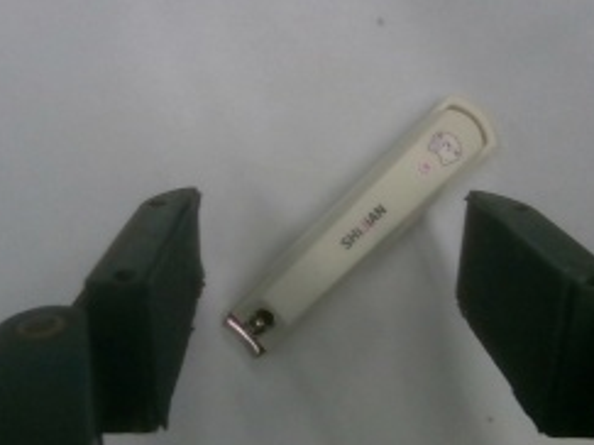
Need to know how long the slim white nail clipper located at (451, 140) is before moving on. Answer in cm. At its longest, the slim white nail clipper located at (451, 140) measures roughly 7.2 cm.
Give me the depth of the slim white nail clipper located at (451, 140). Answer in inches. In this image, the depth of the slim white nail clipper located at (451, 140) is roughly 4.6 in.
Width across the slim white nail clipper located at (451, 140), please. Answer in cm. The width of the slim white nail clipper located at (451, 140) is 1.2 cm.
